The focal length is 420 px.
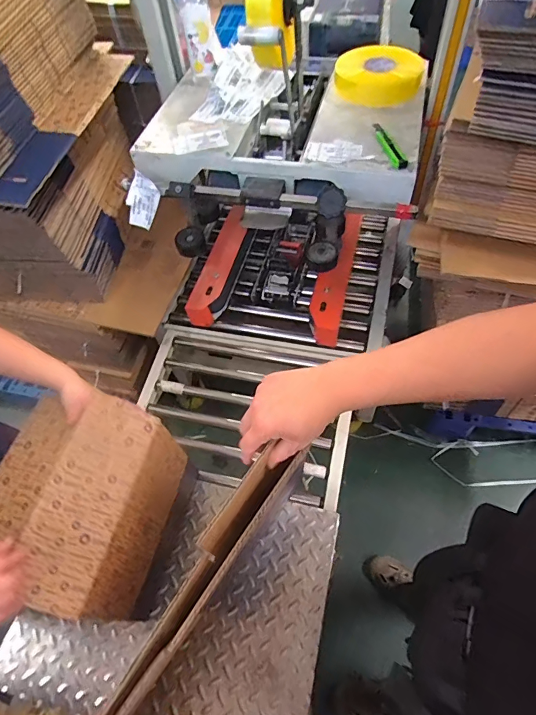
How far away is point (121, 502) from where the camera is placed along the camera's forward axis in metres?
0.725

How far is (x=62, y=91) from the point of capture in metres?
0.998

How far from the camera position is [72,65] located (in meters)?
1.028

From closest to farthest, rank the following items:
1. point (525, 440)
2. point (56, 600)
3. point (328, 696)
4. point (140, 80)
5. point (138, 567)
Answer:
point (56, 600) < point (138, 567) < point (328, 696) < point (140, 80) < point (525, 440)

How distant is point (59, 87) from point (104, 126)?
21.7 cm

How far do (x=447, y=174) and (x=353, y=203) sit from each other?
7.72 inches

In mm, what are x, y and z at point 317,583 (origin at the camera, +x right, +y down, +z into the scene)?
(107, 493, 917)

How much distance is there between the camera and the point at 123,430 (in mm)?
764

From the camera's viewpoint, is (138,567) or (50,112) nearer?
(138,567)

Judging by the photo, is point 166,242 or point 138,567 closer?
point 138,567

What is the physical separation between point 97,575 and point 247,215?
83.1cm

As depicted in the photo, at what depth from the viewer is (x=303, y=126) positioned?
3.344 ft

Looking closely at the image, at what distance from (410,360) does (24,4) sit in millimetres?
1055

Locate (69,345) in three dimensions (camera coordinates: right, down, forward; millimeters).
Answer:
(-648, -41, 1388)

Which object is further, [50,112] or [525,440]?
[525,440]

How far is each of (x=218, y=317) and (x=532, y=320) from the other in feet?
3.226

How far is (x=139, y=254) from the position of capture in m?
1.330

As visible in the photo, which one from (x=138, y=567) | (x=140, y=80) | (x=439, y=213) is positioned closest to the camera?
(x=138, y=567)

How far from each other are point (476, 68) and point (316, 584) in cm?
101.2

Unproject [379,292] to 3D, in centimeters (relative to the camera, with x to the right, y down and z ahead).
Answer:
(35.4, -20.6, 133.0)

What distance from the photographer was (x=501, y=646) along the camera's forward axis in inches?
11.72

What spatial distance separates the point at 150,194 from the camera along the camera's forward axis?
1.011 metres

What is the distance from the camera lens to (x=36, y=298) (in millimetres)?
1237
